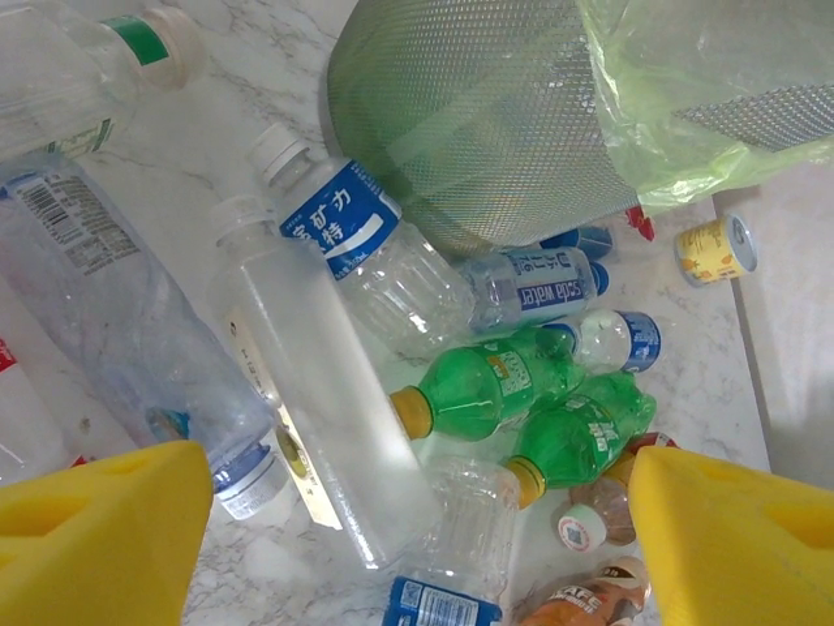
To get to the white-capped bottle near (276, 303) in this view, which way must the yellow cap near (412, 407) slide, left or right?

left

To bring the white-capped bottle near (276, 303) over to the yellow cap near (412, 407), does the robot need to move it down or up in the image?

down

